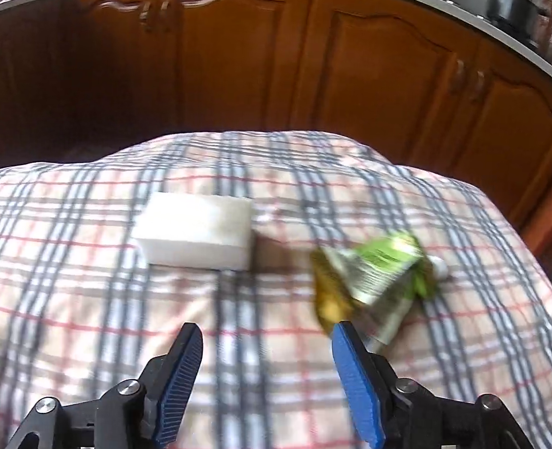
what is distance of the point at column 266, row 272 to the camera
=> Depth: 9.2 inches.
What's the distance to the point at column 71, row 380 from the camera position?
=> It's about 5.7 inches away.
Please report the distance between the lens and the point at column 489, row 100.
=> Somewhere near 25.8 inches.
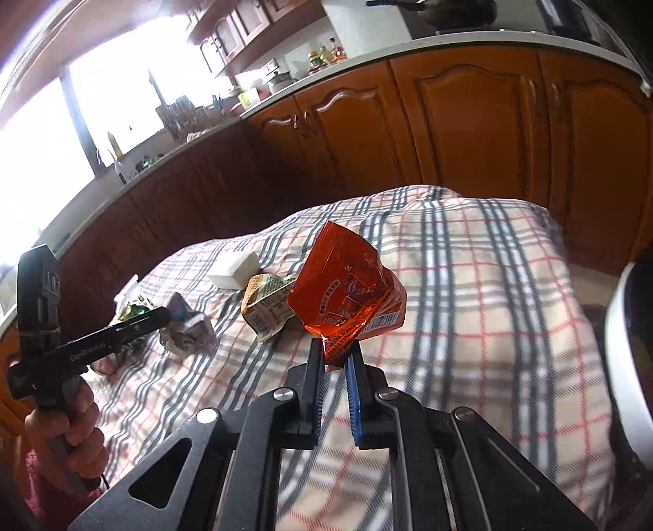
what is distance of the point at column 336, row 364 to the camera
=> Depth: 4.3 inches.
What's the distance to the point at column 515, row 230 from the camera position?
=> It's about 8.2 inches away.
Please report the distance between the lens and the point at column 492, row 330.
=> Somewhere near 6.1 inches.
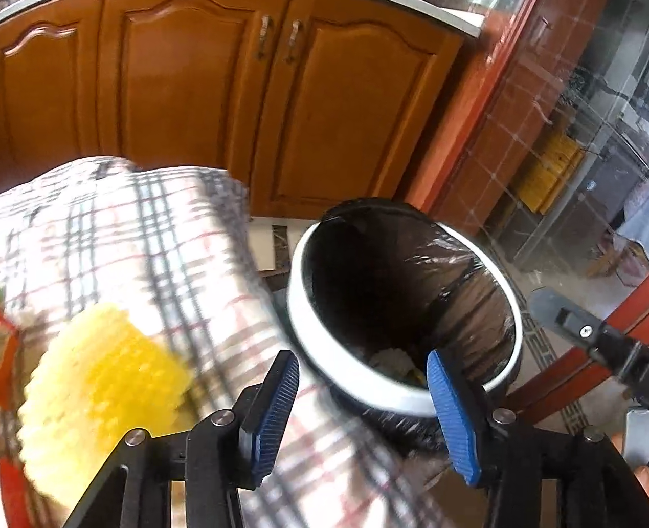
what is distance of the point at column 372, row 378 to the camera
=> Depth: 6.7 inches.
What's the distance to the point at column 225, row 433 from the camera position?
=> It's about 2.8 inches away.
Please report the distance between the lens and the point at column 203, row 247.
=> Somewhere near 9.7 inches.
